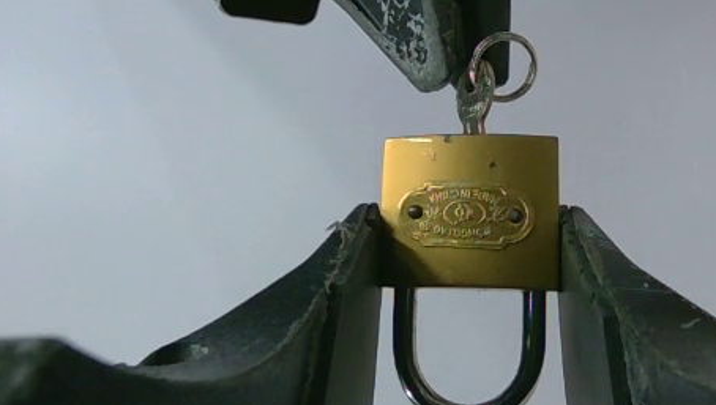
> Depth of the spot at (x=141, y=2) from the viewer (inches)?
It's 33.8 inches away.
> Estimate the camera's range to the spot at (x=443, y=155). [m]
0.133 metres from the camera.
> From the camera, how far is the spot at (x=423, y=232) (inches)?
Its depth is about 5.3 inches.
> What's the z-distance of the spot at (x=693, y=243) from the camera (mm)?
Close to 685 millimetres.
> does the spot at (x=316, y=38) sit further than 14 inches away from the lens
Yep.
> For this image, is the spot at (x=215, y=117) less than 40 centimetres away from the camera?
Nope.
